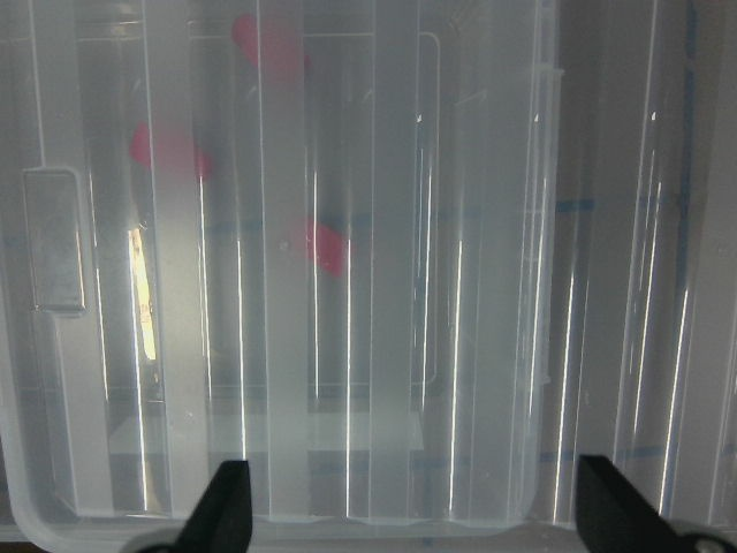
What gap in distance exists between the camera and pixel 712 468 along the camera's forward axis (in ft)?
1.689

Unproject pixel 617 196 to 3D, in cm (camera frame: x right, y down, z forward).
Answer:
(21.5, -6.8, 47.3)

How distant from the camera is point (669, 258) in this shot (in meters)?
0.482

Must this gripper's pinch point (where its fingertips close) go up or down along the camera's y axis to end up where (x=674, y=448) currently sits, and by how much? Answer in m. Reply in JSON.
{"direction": "down", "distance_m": 0.110}

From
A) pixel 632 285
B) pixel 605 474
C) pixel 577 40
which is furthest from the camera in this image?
pixel 632 285

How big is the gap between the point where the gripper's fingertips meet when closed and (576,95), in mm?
402

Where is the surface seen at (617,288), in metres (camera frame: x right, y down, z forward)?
(0.221, 0.014, 0.486)

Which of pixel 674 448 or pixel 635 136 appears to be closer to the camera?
pixel 635 136

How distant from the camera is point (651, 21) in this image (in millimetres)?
449

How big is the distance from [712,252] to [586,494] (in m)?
0.432

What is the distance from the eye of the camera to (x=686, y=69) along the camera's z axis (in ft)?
1.494

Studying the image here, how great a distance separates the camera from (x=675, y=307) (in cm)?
48.9

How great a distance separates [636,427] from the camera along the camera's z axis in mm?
508

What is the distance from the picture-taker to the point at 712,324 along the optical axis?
1.613 ft

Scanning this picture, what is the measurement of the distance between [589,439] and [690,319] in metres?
0.146

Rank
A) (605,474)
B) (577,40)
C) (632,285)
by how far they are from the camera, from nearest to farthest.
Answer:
(605,474)
(577,40)
(632,285)

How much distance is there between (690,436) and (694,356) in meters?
0.080

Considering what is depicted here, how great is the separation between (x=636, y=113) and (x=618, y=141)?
0.089 feet

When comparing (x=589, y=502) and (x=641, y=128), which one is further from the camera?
(x=641, y=128)

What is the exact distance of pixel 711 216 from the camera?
1.560ft

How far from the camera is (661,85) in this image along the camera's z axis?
18.01 inches

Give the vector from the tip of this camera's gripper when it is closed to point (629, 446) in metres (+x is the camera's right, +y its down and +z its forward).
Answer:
(0.233, 0.107, 0.351)

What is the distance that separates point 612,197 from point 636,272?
7.3cm

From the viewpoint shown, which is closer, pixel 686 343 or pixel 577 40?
pixel 577 40

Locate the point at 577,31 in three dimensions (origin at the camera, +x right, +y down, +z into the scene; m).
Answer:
(0.171, -0.204, 0.450)

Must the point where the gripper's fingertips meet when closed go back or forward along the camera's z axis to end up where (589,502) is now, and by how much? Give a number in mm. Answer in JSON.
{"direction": "back", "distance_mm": 22}

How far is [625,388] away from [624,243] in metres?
0.138
